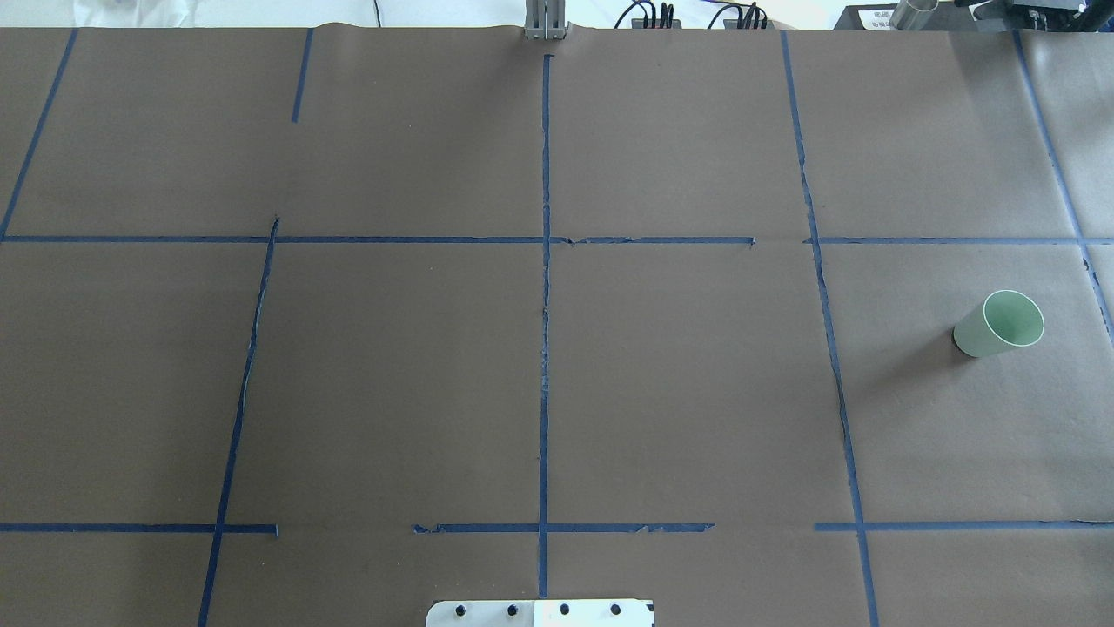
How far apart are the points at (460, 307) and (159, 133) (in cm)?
57.9
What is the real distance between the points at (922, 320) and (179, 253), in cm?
107.9
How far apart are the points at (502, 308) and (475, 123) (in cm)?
32.5
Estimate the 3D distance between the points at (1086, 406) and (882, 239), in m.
0.341
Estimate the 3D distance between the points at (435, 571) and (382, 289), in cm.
38.7
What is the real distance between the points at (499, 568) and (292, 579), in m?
0.251
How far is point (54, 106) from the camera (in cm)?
97.6
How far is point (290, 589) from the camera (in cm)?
73.2
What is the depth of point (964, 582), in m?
0.739
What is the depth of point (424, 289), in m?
0.867
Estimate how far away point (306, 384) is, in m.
0.823
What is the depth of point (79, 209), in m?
0.906
